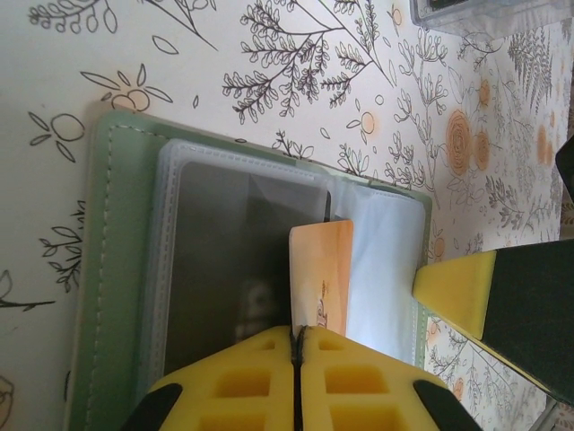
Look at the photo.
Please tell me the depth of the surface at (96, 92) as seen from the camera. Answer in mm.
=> 75mm.
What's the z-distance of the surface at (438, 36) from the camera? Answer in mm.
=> It's 185mm away.
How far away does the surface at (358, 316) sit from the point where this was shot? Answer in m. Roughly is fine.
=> The camera is 0.14m from the surface at (358, 316).
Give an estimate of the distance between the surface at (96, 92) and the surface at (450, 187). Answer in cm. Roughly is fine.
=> About 19cm.
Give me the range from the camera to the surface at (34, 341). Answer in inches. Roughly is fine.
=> About 3in.
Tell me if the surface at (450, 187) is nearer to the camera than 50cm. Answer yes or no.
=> Yes
